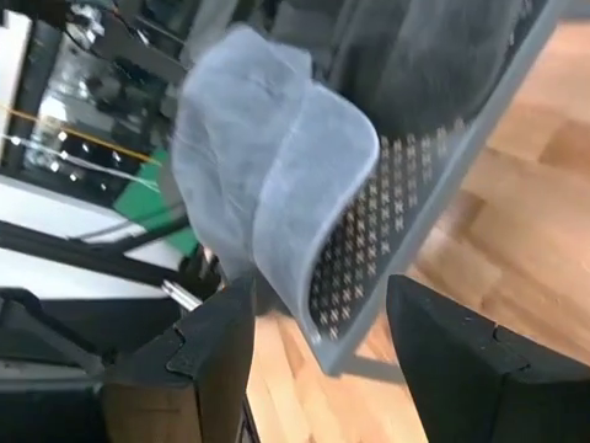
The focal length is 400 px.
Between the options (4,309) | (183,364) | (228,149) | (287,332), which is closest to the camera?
(183,364)

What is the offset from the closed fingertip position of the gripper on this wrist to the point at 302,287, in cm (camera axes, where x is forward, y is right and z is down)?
(10.0, -0.4, 1.6)

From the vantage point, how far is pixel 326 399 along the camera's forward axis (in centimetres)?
44.4

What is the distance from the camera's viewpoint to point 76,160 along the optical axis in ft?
12.276

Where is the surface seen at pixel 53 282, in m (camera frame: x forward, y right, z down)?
(3.300, -2.049, 0.515)

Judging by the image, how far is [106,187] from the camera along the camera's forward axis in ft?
12.886

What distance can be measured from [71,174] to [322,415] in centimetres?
404.2

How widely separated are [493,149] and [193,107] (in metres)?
0.266

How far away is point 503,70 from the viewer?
0.202 meters

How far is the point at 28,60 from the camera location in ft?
11.013

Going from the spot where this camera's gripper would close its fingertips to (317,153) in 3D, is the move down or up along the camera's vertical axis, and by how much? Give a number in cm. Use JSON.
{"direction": "up", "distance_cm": 5.5}

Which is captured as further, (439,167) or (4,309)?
(4,309)

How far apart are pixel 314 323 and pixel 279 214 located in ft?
0.296

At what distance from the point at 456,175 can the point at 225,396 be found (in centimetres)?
18.5

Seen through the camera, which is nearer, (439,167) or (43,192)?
(439,167)

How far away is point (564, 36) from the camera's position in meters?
0.337

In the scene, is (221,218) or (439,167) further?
(221,218)

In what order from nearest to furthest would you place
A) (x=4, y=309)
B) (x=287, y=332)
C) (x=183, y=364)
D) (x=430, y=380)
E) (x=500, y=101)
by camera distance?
(x=183, y=364) → (x=430, y=380) → (x=500, y=101) → (x=287, y=332) → (x=4, y=309)

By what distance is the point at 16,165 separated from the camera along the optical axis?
141.36 inches

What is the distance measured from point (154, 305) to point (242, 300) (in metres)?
3.848

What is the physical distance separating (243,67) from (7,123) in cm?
411.7

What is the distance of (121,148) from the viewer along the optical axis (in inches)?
150.70

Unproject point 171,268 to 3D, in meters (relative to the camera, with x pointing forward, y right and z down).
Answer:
(0.790, -0.248, 0.095)

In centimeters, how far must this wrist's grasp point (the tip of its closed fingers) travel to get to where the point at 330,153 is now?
11.4

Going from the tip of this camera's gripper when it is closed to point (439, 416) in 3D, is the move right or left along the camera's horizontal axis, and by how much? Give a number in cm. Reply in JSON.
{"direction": "right", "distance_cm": 2.0}

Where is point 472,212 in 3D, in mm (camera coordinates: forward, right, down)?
(359, 160, -8)

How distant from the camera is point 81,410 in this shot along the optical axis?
0.114 feet
